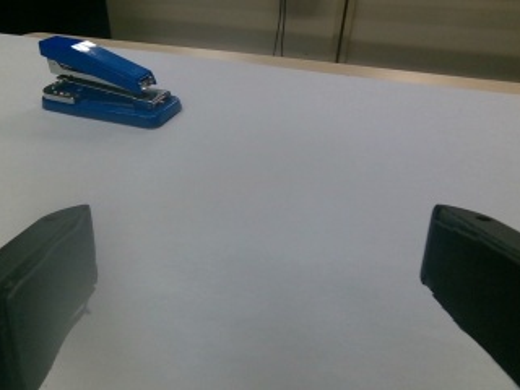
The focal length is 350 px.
Side to side, the width of the blue stapler at pixel (x=103, y=90) is about 5.8 cm.
From the lens, the blue stapler at pixel (x=103, y=90) is about 31.1 cm away.
